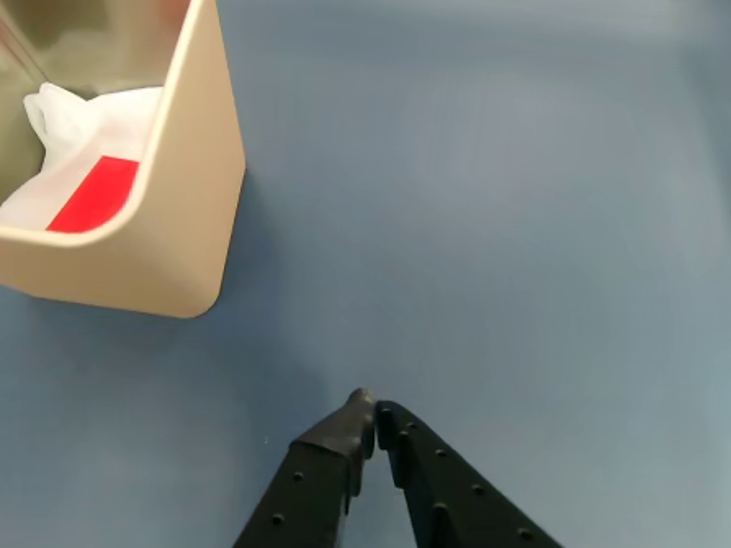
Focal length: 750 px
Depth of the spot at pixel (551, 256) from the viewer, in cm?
About 20.4 cm.
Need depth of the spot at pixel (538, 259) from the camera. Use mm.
Looks like 203 mm.
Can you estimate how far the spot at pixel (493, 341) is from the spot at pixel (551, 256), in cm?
Looks like 3.1 cm.
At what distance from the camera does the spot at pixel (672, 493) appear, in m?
Close to 0.182 m.
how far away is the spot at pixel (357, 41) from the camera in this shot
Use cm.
That's 22.4 cm.
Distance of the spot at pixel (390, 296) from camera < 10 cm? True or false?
False.
